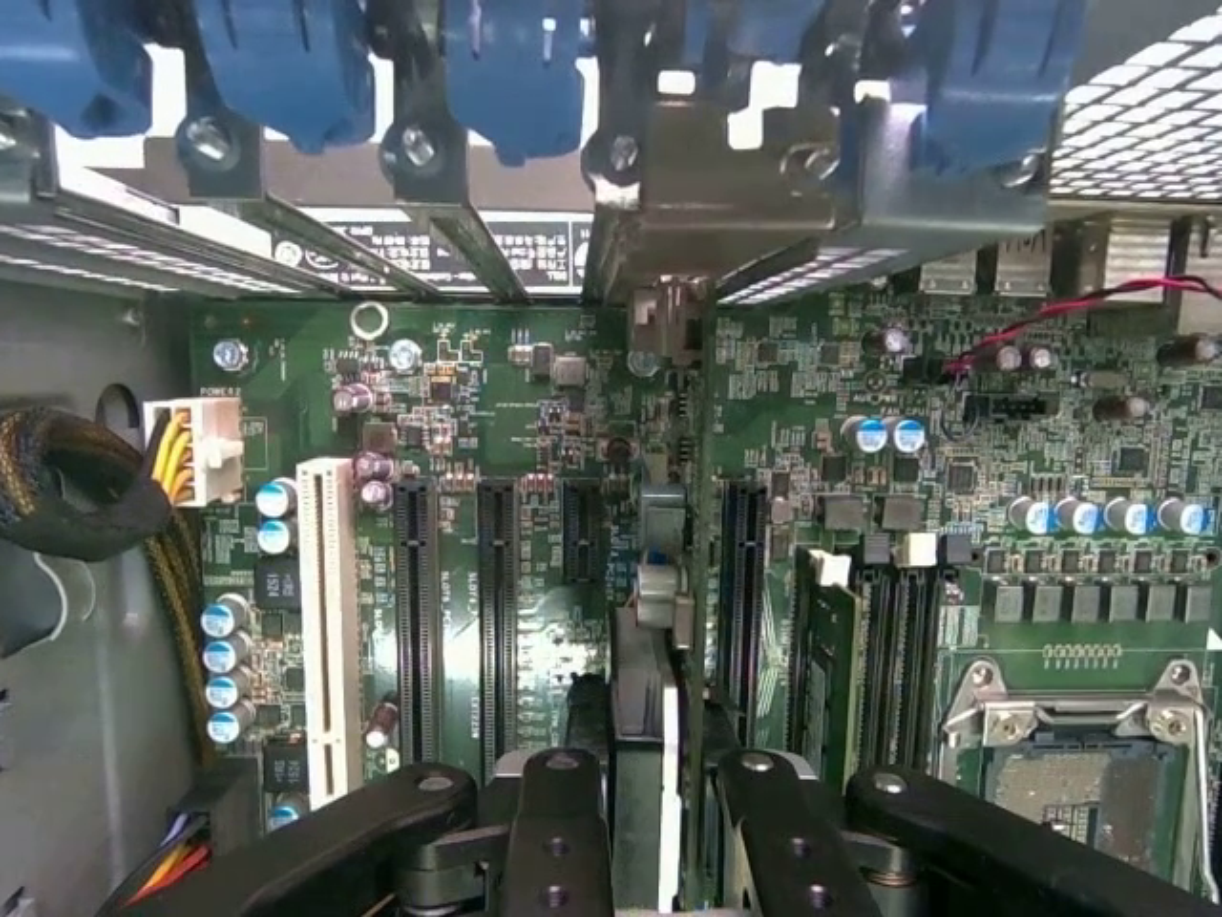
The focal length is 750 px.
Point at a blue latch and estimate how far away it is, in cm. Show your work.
Position in the image: (518, 79)
Edges: (447, 83), (583, 83)
Size in the image = 583 - 447 = 136 px
Physical size ≈ 1.2 cm
Distance = focal length × physical size / size in the image = 750 × 1.2 / 136 = 6.6 cm
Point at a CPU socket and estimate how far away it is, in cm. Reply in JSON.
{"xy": [1070, 767], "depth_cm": 20.3}
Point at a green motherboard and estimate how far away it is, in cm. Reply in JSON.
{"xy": [480, 383], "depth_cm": 18.5}
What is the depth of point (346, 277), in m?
0.151
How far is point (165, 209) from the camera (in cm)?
9.0
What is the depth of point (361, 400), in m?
0.180
